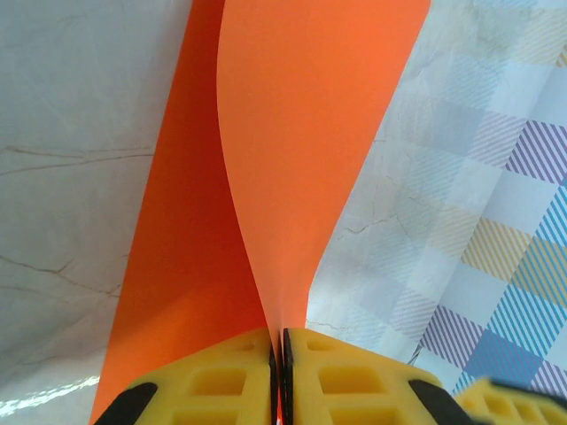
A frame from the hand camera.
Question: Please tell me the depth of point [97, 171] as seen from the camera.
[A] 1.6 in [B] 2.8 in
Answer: B

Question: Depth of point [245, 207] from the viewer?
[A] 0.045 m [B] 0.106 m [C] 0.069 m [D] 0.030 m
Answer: B

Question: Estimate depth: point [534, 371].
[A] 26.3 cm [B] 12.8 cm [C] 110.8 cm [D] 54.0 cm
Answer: D

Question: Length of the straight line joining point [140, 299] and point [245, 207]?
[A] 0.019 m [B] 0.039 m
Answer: B

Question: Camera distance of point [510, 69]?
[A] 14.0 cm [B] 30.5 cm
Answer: B

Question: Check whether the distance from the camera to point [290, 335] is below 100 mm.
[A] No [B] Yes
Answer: B

